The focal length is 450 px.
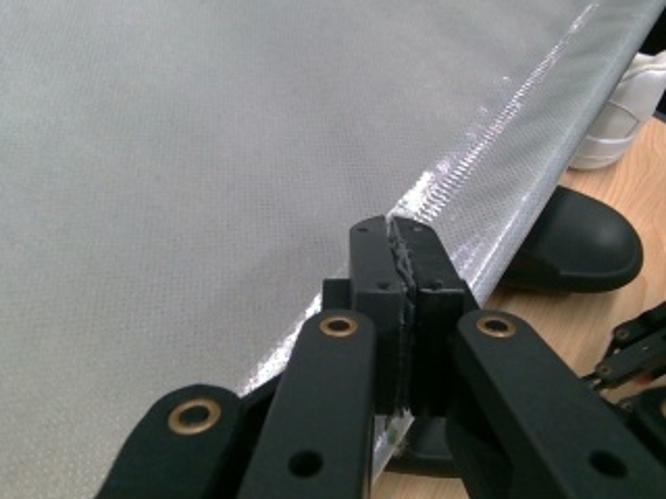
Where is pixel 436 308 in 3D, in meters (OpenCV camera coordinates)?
(0.019, 0.011, 0.084)

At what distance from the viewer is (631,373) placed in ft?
0.772

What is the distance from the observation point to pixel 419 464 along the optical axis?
262mm

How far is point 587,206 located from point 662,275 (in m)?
0.098

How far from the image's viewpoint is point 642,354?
0.757 ft

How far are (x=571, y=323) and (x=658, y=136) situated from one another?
0.256 m

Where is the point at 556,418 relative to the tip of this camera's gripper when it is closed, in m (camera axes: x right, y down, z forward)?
(0.015, 0.019, -0.057)

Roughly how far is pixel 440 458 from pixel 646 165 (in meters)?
0.351

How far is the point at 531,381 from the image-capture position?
0.200ft

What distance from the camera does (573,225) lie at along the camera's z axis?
1.057 feet

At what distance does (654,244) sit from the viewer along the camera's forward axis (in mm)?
375

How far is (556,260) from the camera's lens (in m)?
0.304

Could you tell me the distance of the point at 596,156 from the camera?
392 mm

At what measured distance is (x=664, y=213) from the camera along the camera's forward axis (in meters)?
0.394

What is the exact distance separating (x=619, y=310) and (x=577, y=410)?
0.341 metres

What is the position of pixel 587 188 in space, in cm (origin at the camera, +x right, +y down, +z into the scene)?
(23.0, -5.5, 40.0)

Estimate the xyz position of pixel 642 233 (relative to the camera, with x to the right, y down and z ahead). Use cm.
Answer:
(26.6, -1.3, 37.9)

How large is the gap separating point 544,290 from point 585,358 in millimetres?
60

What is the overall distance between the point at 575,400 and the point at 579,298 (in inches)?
12.77
